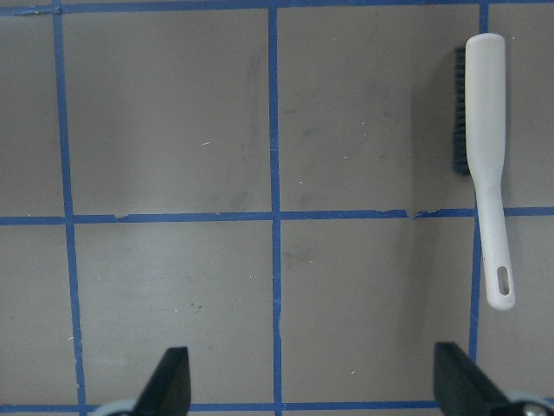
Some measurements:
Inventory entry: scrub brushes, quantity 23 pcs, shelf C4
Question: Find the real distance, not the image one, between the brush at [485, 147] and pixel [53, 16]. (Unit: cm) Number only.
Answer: 48.7

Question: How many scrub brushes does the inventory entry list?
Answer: The entry lists 23 pcs of scrub brushes.

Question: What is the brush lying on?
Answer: The brush is lying on a grey surface marked with a grid of blue lines.

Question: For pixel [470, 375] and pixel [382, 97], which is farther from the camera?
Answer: pixel [382, 97]

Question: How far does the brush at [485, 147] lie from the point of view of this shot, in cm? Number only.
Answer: 40.7

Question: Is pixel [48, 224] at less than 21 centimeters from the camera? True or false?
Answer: false

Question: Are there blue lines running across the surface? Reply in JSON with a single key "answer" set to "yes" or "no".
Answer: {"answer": "yes"}

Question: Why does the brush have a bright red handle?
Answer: Its handle is white, not red.

